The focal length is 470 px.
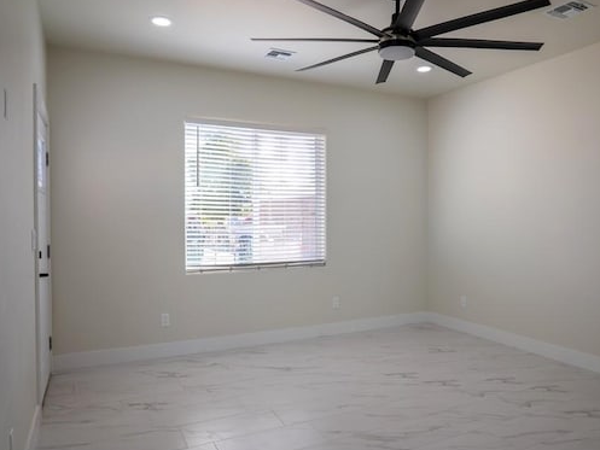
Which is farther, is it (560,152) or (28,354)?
(560,152)

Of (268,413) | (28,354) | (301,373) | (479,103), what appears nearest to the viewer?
(28,354)

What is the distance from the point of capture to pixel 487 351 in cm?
470

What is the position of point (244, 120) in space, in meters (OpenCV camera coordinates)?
(-0.58, -1.11, 5.01)

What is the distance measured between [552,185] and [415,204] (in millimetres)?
1852

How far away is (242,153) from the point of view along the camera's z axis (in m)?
5.03

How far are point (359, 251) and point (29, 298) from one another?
3.71 m

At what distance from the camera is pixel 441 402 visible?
344cm

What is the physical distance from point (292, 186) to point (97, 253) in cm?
212

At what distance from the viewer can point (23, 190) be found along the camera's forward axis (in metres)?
2.60

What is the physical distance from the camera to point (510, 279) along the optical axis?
16.1ft

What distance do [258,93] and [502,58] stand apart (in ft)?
8.13

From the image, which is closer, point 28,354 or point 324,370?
point 28,354

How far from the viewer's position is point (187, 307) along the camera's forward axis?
4.77 m

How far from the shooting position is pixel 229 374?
412 cm

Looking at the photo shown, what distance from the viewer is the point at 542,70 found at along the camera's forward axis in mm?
4506

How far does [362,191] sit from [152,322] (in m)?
2.79

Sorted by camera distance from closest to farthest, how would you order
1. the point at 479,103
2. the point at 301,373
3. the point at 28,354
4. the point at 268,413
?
the point at 28,354, the point at 268,413, the point at 301,373, the point at 479,103

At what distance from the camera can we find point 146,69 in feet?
15.0

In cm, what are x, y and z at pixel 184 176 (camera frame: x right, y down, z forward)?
(-115, -48, 474)

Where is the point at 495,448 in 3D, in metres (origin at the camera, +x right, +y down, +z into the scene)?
(1.16, 1.32, 2.74)

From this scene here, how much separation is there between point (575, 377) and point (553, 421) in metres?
1.09

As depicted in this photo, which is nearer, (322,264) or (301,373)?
(301,373)
